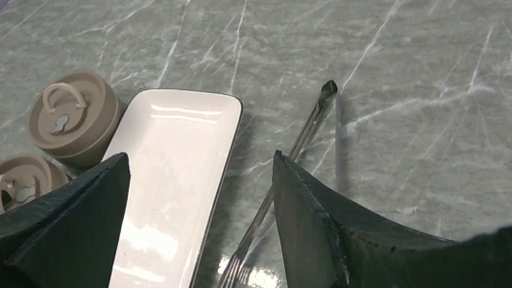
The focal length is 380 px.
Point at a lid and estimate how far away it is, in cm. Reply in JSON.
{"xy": [73, 112], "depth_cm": 45.9}
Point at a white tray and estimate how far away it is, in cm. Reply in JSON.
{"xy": [176, 134], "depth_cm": 45.7}
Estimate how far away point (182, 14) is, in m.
0.607
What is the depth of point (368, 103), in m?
0.424
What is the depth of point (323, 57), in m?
0.477
